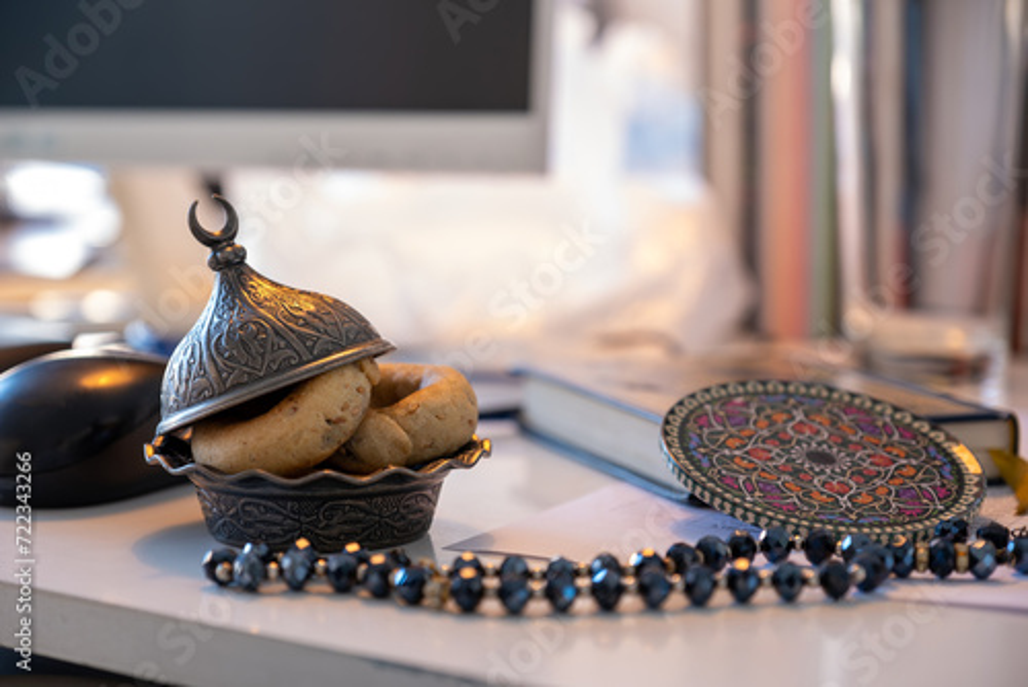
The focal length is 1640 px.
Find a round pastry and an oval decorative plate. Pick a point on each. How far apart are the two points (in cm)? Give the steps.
Round pastry: pixel (288, 424), depth ≈ 49.5 cm
Oval decorative plate: pixel (819, 459), depth ≈ 56.1 cm
Offset across the image ≈ 17.3 cm
Depth offset = 56.1 − 49.5 = 6.6 cm
Straight-line distance = √(offset across the image² + depth offset²) = √(17.3² + 6.6²) = 18.5 cm
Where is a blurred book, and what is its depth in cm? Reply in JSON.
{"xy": [652, 385], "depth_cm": 65.5}
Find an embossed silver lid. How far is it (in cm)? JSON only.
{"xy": [255, 336], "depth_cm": 50.0}
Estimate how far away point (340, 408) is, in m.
0.501
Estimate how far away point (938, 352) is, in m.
0.895
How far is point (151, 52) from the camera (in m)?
0.891
